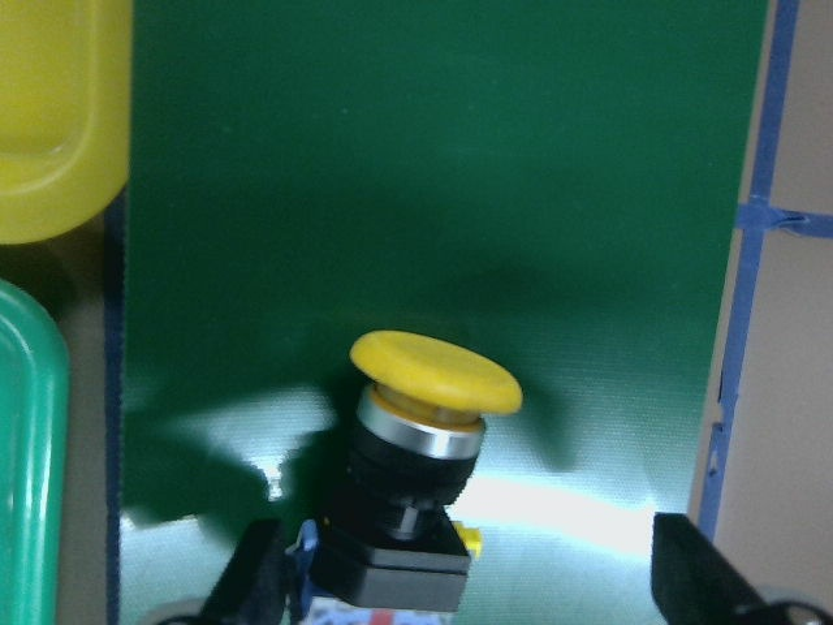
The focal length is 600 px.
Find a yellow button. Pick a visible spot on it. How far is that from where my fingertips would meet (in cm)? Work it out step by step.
Where the fingertips would meet: pixel (464, 532), depth ~ 16.0 cm
Yellow button: pixel (435, 371), depth ~ 12.7 cm
Ahead = object depth - fingertip depth = 12.7 - 16.0 = -3.3 cm
Right of the fingertips ~ -0.9 cm
Down from the fingertips ~ -4.6 cm
Distance = sqrt(ahead**2 + right**2 + down**2) = sqrt((-3.3)**2 + (-0.9)**2 + (-4.6)**2) = 5.7 cm
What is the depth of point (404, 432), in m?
0.127
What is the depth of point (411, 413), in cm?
13.0
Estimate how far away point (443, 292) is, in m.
0.147
